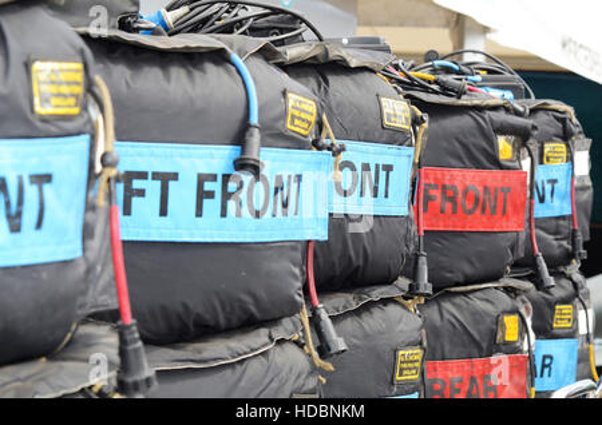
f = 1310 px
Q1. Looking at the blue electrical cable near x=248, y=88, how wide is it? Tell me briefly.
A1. Around 0.01 m across.

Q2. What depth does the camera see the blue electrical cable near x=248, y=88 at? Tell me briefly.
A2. The depth is 1.50 m.

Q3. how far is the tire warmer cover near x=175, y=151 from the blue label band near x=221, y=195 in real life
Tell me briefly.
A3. They're about 0.08 m apart.

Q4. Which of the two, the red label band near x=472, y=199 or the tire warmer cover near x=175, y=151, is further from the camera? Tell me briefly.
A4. That would be the red label band.

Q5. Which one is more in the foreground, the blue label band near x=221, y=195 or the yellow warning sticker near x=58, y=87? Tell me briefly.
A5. the yellow warning sticker

